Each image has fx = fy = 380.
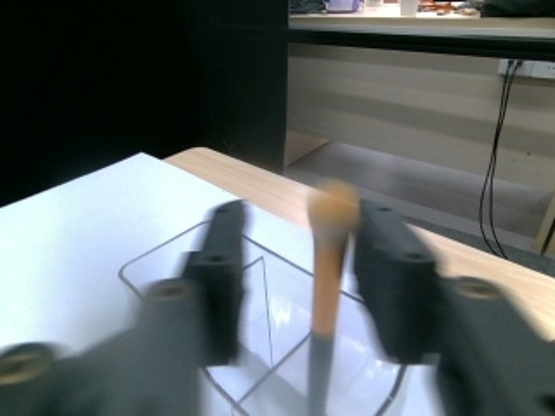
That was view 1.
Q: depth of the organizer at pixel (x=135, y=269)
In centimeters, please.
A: 18 cm
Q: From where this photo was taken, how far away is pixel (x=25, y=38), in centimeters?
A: 91 cm
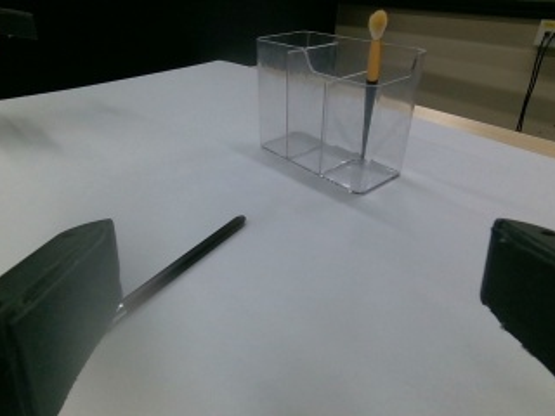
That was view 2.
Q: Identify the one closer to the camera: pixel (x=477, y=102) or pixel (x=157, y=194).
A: pixel (x=157, y=194)
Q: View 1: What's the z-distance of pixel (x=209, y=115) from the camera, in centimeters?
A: 137 cm
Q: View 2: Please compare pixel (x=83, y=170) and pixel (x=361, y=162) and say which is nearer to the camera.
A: pixel (x=361, y=162)
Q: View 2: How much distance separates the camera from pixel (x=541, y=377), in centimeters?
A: 17 cm
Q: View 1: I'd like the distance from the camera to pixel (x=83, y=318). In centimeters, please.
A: 29 cm
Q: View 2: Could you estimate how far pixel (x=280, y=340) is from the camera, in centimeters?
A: 18 cm
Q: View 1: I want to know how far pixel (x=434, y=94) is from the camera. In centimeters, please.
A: 129 cm
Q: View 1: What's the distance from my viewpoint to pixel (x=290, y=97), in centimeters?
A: 169 cm
